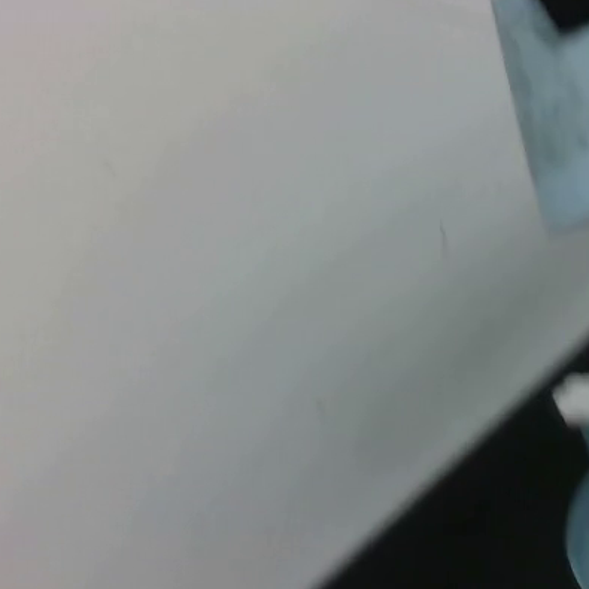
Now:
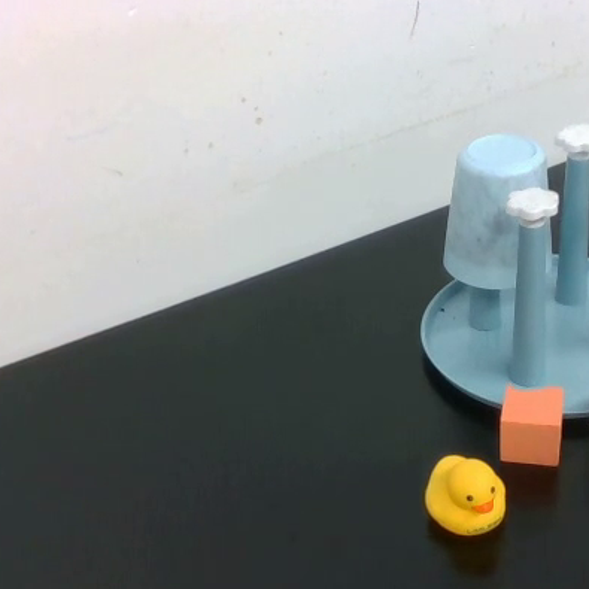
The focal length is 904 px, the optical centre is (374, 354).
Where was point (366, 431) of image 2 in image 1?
out of view
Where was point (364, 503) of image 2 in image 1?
out of view
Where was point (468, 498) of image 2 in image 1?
out of view
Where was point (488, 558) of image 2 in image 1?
out of view
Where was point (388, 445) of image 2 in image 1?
out of view
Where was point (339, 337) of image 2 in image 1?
out of view
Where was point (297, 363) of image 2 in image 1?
out of view
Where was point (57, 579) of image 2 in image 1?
out of view
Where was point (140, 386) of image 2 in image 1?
out of view
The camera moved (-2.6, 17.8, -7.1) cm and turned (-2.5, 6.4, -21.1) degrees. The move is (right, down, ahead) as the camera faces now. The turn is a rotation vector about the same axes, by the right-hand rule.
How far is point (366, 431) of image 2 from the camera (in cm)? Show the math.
Match in image 1: out of view, so can't triangulate
Depth by eye ≈ 61.6 cm
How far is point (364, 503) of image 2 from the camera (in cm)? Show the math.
Match in image 1: out of view, so can't triangulate
Depth by eye ≈ 56.2 cm
